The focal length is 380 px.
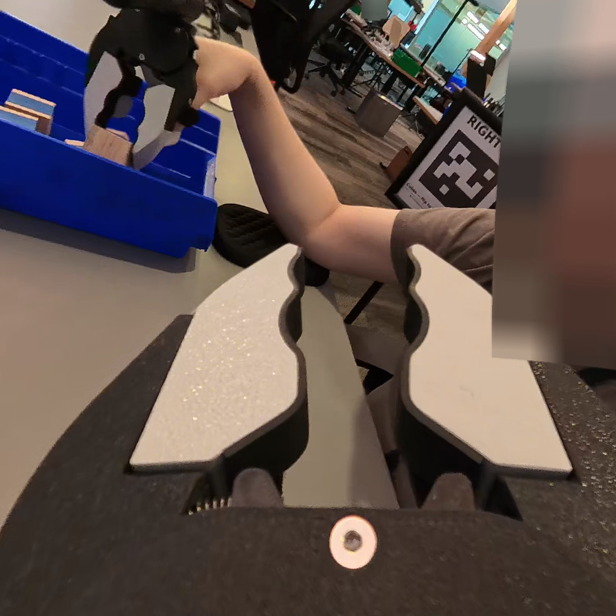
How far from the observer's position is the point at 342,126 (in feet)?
12.503

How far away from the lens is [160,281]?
0.444 meters

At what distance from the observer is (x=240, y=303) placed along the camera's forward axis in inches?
3.97

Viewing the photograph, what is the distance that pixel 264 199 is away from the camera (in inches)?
21.68

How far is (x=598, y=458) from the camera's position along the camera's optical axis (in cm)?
6.1

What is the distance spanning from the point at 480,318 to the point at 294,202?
471mm

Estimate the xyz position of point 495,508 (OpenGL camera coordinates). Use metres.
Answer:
(0.032, -0.033, -0.064)

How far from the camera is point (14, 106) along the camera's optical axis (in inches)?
17.49

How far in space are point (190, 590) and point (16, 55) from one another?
614mm

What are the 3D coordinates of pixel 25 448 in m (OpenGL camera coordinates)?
(-0.184, -0.090, -0.296)

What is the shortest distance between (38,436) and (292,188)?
37.4 cm

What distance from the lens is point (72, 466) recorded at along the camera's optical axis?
69 millimetres

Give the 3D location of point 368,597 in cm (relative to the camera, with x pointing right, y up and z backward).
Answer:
(0.8, -3.3, -4.8)

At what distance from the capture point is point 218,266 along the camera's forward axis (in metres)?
0.504

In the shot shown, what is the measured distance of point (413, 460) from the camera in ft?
0.249

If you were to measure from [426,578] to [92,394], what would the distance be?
1.120ft
